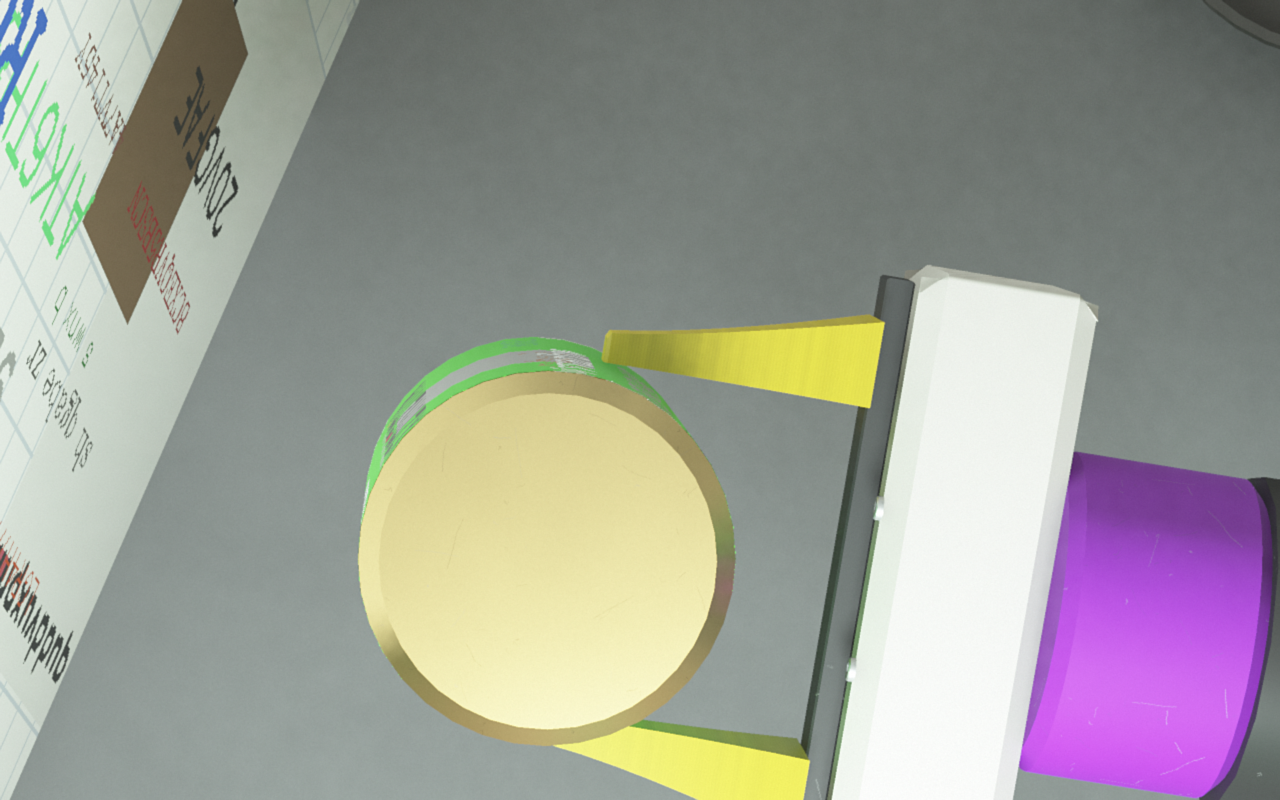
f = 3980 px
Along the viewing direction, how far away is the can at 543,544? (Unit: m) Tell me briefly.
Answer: Looks like 0.776 meters.
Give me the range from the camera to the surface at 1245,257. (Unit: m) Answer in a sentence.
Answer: It's about 1.066 meters away.
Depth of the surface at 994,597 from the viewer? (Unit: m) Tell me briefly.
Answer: Approximately 0.818 meters.
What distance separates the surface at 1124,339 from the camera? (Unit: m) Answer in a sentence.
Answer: The camera is 1.060 meters from the surface at 1124,339.
